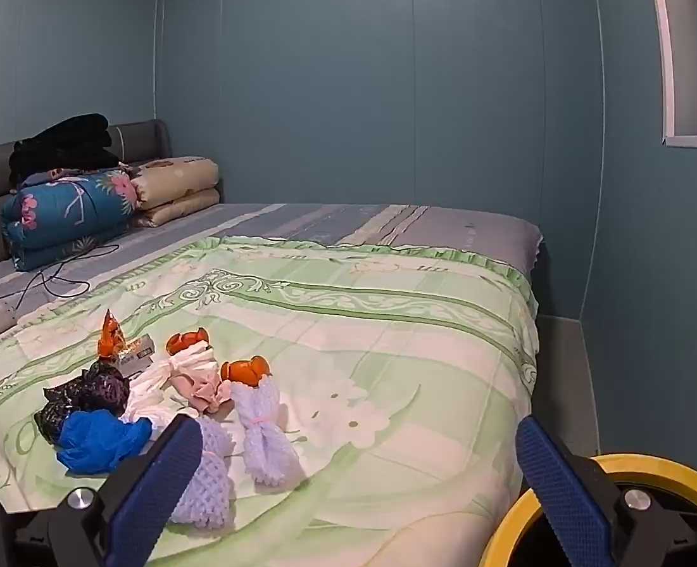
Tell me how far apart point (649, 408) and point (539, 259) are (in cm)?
110.8

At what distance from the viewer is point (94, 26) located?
1.673m

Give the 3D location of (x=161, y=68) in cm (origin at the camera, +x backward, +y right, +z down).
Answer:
(-220.6, -131.3, -152.1)

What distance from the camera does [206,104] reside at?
2.133 metres

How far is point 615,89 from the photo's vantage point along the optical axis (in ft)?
3.567

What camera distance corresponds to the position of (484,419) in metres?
0.393

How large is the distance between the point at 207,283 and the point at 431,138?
1.268 meters

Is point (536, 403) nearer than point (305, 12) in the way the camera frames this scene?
Yes

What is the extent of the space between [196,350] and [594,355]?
1335 mm

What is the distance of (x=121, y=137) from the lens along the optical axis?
205.0cm

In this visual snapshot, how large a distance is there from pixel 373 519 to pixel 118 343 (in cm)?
47.5

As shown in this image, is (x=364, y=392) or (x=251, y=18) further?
(x=251, y=18)

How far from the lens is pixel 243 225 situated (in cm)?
160.5

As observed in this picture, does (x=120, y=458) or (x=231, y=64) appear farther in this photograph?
(x=231, y=64)

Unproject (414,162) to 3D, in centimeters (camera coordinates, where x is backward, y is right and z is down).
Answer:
(-175.0, 30.4, -56.9)

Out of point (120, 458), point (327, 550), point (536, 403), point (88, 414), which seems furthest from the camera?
point (536, 403)

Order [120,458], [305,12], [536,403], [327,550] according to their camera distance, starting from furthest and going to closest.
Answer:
[305,12] > [536,403] > [120,458] > [327,550]

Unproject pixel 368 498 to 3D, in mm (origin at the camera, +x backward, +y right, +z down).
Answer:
(-292, 16, 180)

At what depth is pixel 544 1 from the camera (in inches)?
47.55

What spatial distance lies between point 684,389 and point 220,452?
73.1 cm

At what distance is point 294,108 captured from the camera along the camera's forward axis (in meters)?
1.908

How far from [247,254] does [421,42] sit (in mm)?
1298

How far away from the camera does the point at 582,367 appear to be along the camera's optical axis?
4.179ft
